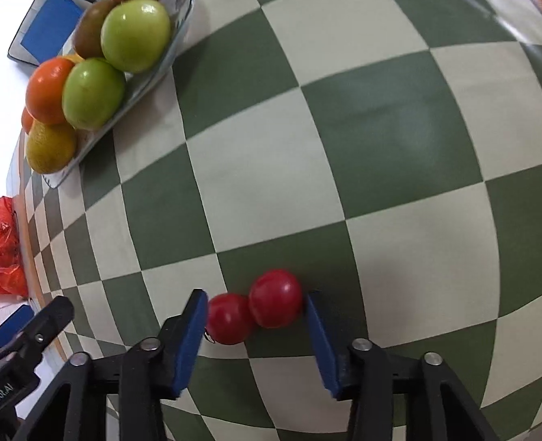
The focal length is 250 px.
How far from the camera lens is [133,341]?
0.656 ft

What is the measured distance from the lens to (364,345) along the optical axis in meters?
0.073

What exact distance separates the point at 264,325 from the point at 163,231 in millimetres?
100

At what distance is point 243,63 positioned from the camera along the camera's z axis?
13.3 cm

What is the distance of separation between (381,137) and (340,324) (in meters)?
0.088

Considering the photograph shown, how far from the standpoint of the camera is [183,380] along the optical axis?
64 millimetres

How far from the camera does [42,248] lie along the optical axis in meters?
0.297

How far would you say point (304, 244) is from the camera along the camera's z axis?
0.427 ft

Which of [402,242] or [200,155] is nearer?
[402,242]

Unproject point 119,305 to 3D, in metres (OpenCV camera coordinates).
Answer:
(-0.147, 0.083, 0.202)

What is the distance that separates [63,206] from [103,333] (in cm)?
16.8

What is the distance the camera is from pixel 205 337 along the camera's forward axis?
6.29 inches

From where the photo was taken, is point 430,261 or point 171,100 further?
point 171,100

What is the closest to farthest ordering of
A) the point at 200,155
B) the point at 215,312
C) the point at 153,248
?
the point at 215,312, the point at 200,155, the point at 153,248

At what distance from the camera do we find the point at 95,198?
201mm

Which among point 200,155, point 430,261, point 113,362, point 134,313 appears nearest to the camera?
point 113,362

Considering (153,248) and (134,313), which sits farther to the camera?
(134,313)

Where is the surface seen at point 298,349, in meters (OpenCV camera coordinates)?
(0.018, 0.077, 0.136)

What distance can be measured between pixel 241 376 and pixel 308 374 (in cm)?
5.1

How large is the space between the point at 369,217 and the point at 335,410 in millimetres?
129

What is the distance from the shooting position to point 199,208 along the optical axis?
0.502ft

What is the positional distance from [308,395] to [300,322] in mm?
58

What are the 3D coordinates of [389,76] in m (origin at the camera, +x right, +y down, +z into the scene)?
(0.063, -0.075, 0.104)
